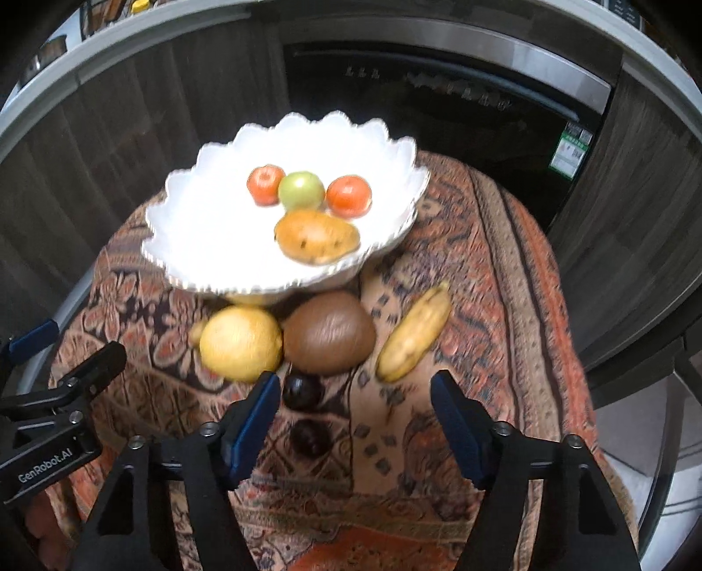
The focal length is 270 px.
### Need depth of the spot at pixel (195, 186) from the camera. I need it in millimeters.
Approximately 264 millimeters.

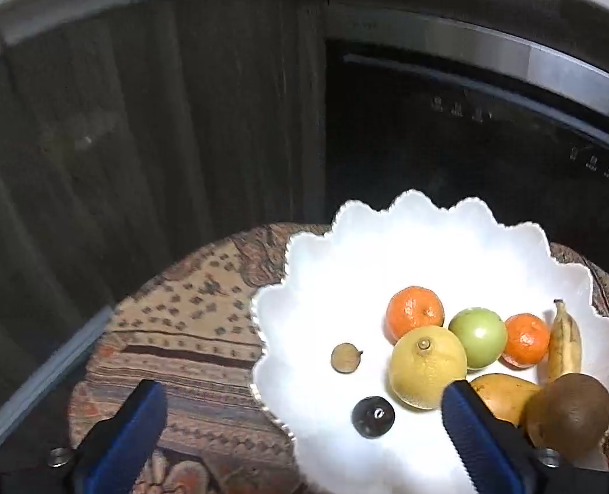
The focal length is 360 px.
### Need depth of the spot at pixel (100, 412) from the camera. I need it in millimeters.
Approximately 232 millimeters.

